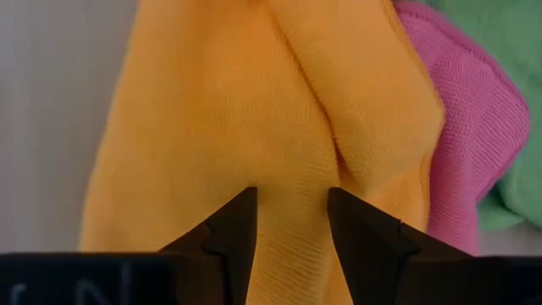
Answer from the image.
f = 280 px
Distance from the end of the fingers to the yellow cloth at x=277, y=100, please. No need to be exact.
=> 4 cm
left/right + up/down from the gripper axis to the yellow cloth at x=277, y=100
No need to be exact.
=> left by 1 cm and up by 4 cm
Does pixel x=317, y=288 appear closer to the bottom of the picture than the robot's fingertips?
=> yes
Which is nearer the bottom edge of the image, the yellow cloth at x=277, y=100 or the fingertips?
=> the fingertips
